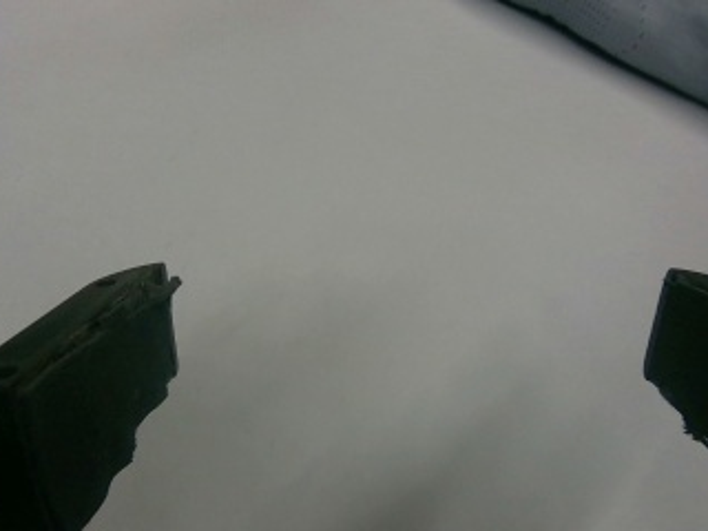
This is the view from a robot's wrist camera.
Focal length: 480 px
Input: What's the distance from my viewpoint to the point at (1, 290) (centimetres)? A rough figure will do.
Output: 16 centimetres
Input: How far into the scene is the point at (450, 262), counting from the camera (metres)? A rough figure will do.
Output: 0.18 metres
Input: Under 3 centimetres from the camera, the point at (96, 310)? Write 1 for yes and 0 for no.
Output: 0
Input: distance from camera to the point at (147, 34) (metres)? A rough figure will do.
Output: 0.26 metres
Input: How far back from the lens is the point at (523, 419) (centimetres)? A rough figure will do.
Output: 15 centimetres
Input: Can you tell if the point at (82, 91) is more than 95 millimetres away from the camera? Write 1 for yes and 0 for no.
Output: 1
